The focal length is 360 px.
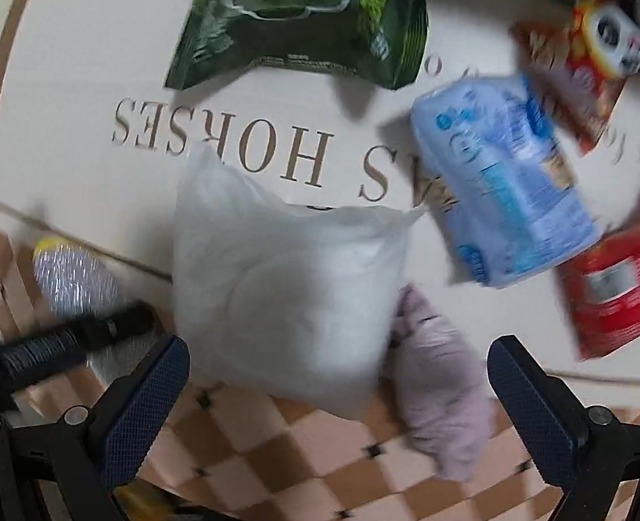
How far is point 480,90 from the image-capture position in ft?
0.402

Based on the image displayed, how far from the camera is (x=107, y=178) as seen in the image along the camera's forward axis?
0.176 meters

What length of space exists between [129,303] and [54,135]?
4.81 inches

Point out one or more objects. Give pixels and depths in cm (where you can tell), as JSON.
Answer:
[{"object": "white soft pillow pack", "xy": [283, 282], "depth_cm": 17.1}, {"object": "light blue tissue pack", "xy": [503, 183], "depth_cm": 12.2}, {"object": "panda snack bag", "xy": [596, 67], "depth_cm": 9.9}, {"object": "red snack bag", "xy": [637, 270]}, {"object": "mauve rolled cloth", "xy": [437, 392], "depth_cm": 17.2}, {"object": "green wipes pack", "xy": [306, 20]}]

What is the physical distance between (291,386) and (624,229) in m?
0.196

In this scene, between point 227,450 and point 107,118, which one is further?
point 227,450

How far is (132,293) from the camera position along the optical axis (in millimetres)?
189

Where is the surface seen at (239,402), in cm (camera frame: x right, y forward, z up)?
(-4.7, 19.4, -8.3)

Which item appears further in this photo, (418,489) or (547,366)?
(418,489)

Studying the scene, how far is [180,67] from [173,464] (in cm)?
26.6

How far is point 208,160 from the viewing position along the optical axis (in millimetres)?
163

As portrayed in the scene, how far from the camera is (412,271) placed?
0.521 feet

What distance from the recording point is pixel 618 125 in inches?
4.82

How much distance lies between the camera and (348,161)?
5.98 inches

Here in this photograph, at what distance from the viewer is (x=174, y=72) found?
151 mm

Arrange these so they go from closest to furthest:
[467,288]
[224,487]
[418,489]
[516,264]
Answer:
1. [516,264]
2. [467,288]
3. [418,489]
4. [224,487]

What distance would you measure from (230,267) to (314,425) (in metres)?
0.101

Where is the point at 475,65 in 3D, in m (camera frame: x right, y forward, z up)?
(0.068, 0.131, 0.085)
